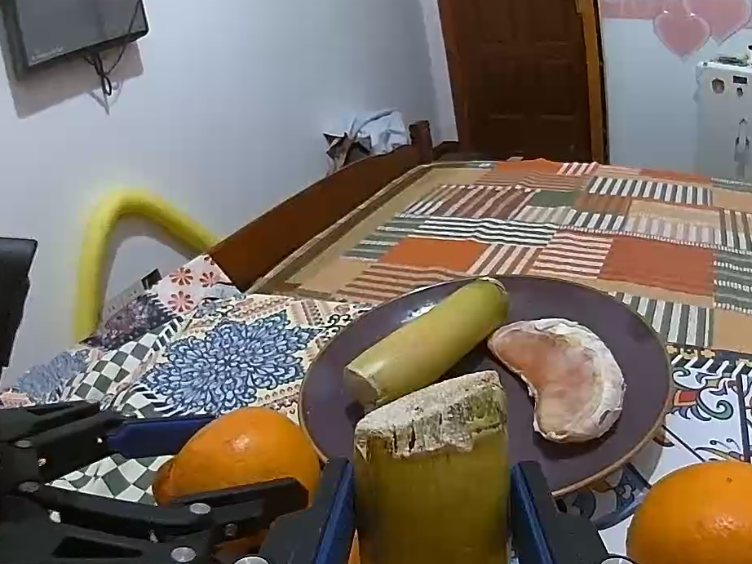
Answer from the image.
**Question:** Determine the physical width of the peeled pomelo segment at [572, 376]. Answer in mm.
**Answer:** Around 45 mm, I'd say.

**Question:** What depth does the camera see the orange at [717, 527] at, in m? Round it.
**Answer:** The depth is 0.13 m.

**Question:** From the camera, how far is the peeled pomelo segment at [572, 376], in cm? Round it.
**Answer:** Looks like 23 cm.

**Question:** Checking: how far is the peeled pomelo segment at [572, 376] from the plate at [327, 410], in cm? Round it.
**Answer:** It's about 13 cm.

